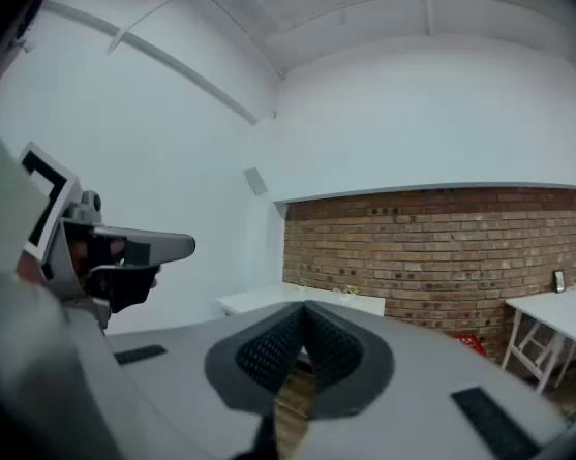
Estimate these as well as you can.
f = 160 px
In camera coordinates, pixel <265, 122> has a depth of 1291 mm.
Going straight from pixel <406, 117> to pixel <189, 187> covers 1460 mm.
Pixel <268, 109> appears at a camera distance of 1334 mm.
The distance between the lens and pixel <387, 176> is 768 mm.
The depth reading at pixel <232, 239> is 1125 mm.
